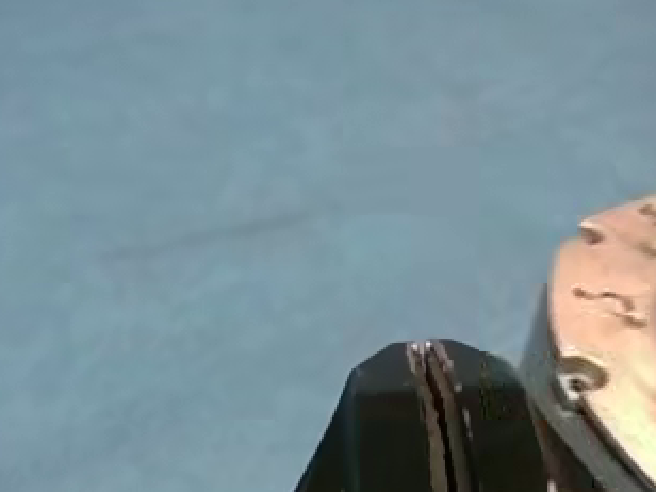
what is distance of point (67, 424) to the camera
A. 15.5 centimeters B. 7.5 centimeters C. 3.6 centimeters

A

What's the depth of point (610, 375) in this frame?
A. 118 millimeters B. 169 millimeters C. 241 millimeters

A

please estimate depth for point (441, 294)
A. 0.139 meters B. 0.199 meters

B

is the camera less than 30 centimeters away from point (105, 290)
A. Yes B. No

A

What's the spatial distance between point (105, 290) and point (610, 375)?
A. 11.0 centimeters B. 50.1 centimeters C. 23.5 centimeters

A

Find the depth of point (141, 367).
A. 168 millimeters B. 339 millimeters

A

